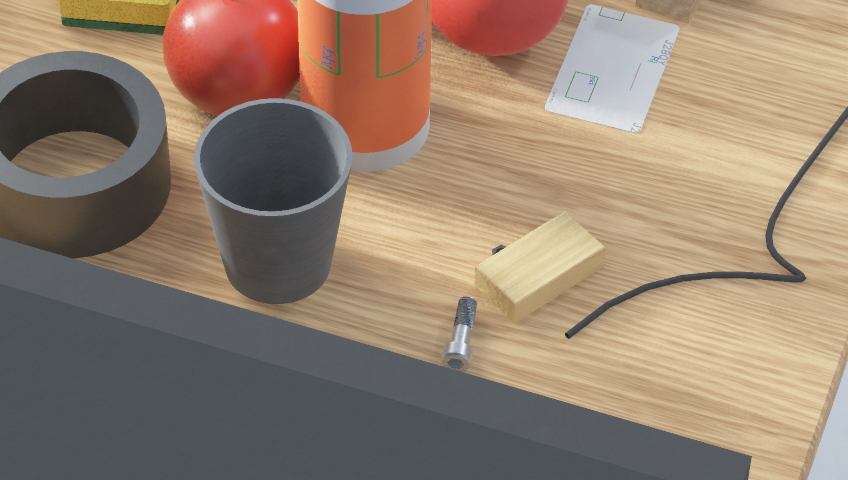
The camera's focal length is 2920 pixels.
What distance separates the cup seen at <274, 176> from the camera? Round it. -> 5 ft.
What distance separates the bolt seen at <461, 337> from the camera? Round it. -> 5 ft.
What distance separates the surface at <392, 334> from the camera? Round it. -> 5 ft.
What distance separates the card seen at <612, 68> from the camera? Round it. -> 5 ft.
What distance separates the surface at <135, 389> from the camera? Round it. -> 4 ft.
What distance separates the surface at <228, 183> from the camera? Round it. -> 5 ft.
Quick one: depth of the surface at <306, 124>? Round it. -> 5 ft.
how far away is the surface at <679, 276> from the camera in this shot
Round it. -> 5 ft.
